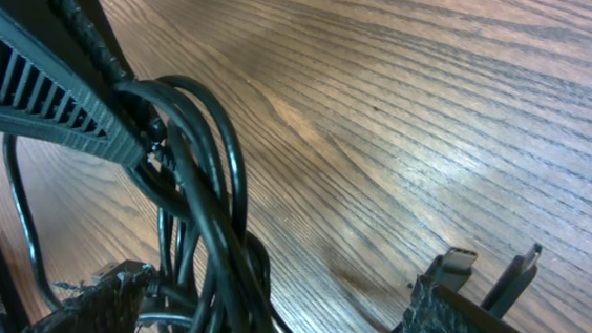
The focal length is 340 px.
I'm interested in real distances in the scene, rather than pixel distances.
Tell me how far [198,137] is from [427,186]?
0.148 m

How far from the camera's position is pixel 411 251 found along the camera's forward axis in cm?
20.7

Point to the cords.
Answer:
[209,189]

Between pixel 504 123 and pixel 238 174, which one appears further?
pixel 504 123

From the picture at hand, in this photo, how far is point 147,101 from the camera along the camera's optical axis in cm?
13.0

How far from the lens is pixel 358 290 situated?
218 mm

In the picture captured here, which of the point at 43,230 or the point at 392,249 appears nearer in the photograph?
the point at 392,249

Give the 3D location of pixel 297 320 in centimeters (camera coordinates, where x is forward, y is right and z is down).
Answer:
(23.3, 0.1, 10.6)

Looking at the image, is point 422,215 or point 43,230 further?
point 43,230

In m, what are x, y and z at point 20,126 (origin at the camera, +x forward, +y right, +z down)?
(0.125, -0.106, -0.015)

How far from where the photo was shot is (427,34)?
22.0 cm

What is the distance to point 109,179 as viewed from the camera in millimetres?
342

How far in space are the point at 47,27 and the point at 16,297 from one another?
1.393ft

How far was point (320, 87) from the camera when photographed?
248mm

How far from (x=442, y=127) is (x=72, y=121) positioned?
0.631 ft

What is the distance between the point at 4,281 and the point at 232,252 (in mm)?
447

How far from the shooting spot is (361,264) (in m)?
0.219

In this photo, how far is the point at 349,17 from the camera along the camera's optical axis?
0.806 feet
